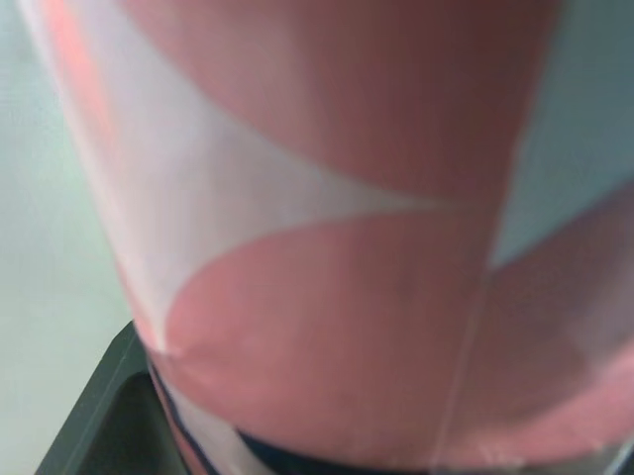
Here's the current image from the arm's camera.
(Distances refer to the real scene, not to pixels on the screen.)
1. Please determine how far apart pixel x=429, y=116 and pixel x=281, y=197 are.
57 mm
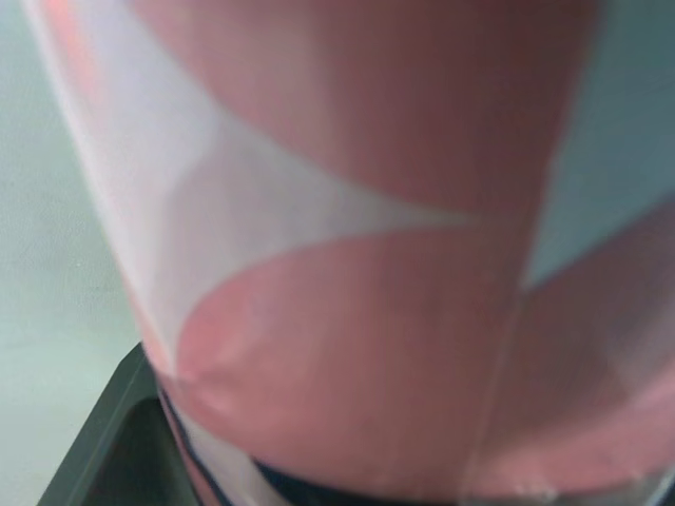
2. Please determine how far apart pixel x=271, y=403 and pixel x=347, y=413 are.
17 mm
